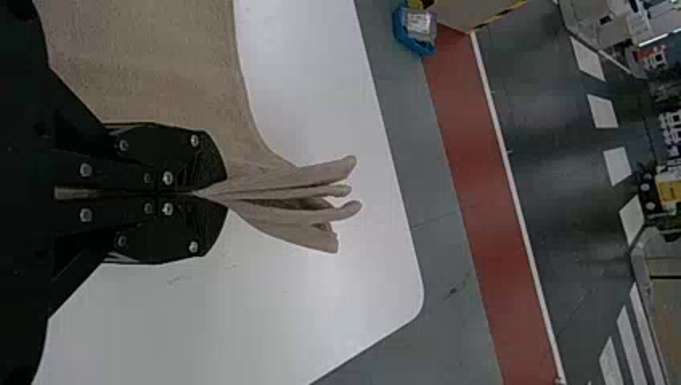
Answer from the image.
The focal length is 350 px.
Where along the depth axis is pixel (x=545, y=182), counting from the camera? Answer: about 3.35 m
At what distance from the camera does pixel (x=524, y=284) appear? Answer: about 2.58 m
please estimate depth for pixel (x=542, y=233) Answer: about 3.03 m
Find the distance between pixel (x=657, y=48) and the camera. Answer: about 8.53 m
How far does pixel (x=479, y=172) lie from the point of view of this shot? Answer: about 2.47 m
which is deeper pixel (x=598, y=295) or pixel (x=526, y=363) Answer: pixel (x=598, y=295)
